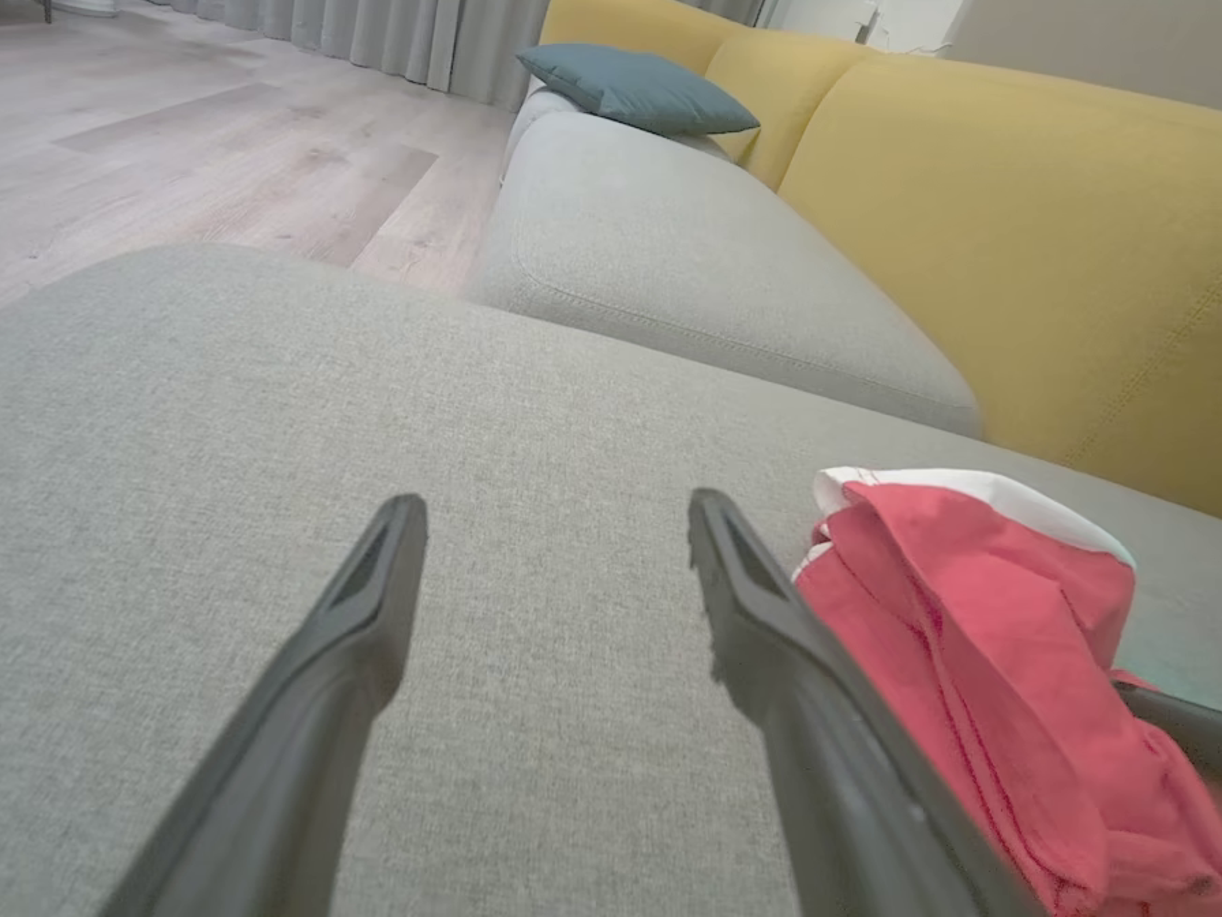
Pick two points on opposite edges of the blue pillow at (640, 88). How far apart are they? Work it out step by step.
Physical size ≈ 64.5 cm
Edges: (523, 51), (756, 126)
Size in pixels = √((756 − 523)² + (126 − 51)²) = 245 px
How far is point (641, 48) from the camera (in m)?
2.529
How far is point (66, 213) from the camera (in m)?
1.184
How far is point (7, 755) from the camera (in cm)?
15.9
